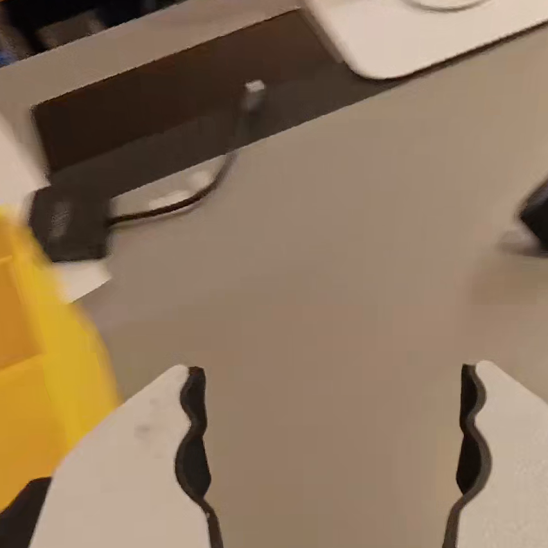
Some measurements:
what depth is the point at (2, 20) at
Approximately 207.5 centimetres
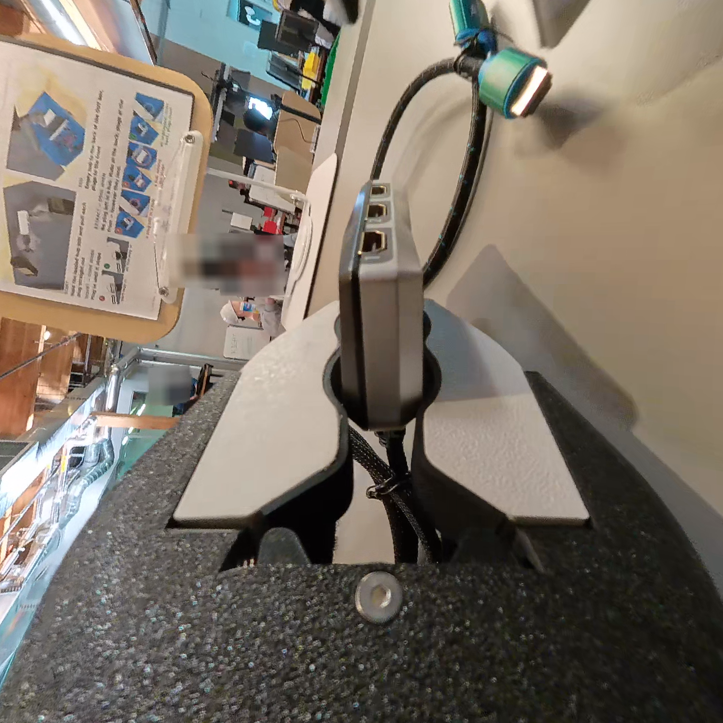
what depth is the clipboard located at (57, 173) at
Approximately 46.7 centimetres
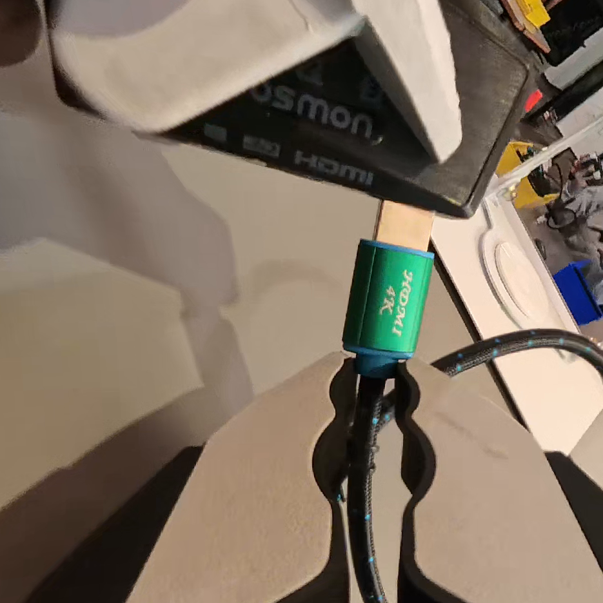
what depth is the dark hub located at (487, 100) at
Approximately 12.0 centimetres
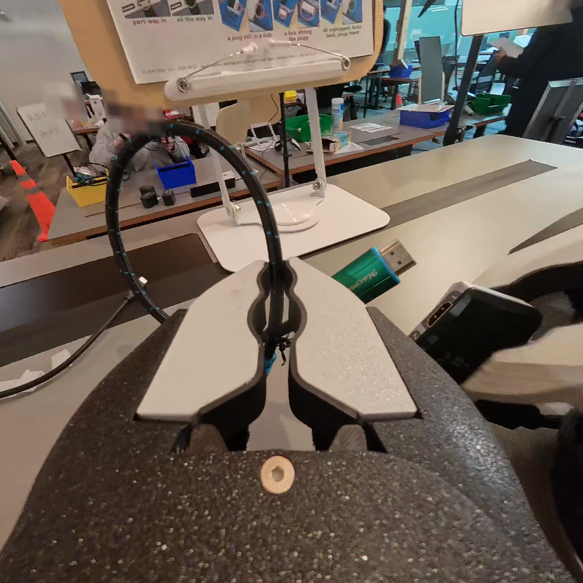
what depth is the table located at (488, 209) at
Approximately 37.8 centimetres
